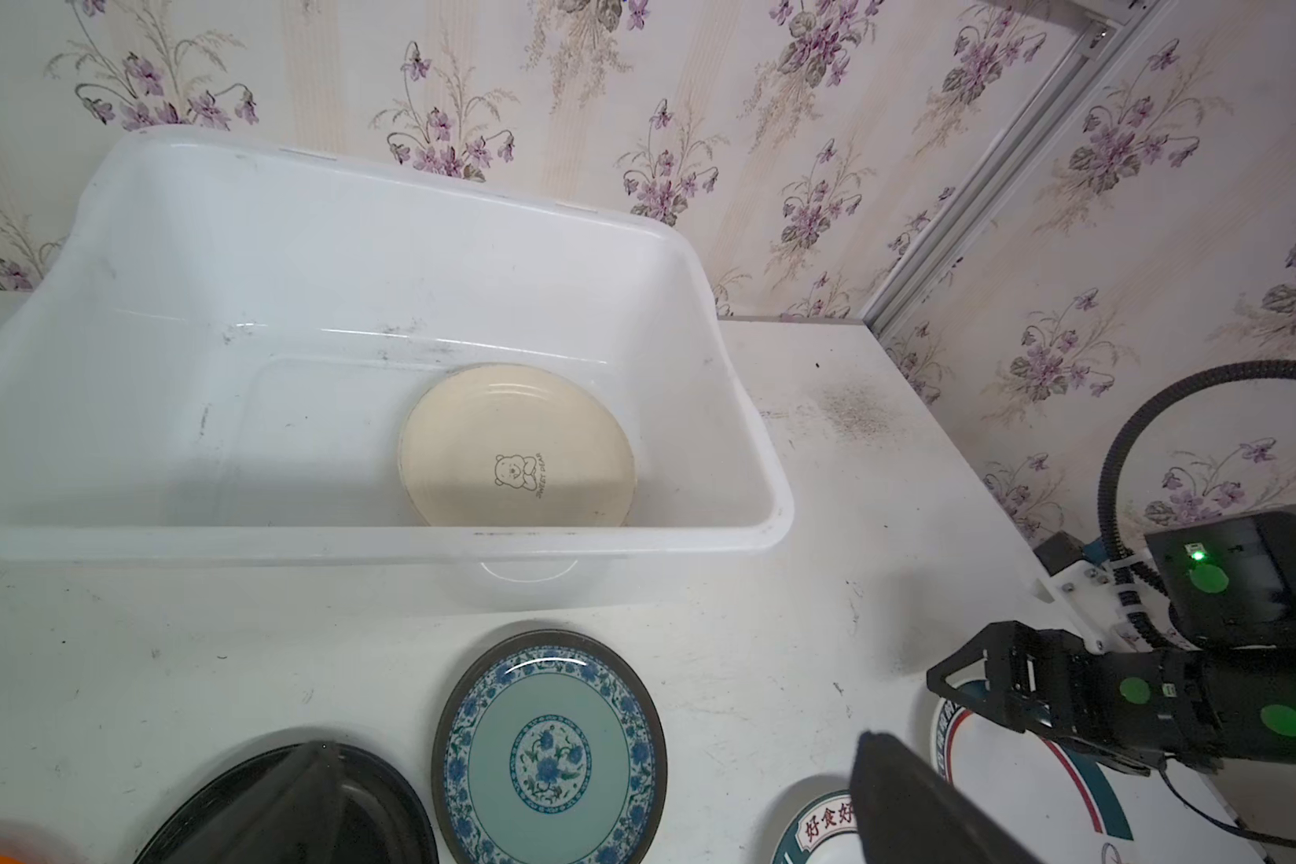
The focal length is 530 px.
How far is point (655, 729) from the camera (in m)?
0.36
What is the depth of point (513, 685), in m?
0.36
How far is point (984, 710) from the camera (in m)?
0.39
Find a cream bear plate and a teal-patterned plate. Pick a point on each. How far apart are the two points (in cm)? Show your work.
Cream bear plate: pixel (514, 454), depth ≈ 45.1 cm
Teal-patterned plate: pixel (551, 764), depth ≈ 34.3 cm
Difference across the image ≈ 19.5 cm
Depth difference = 45.1 − 34.3 = 10.8 cm
Straight-line distance = √(difference across the image² + depth difference²) = √(19.5² + 10.8²) = 22.3 cm
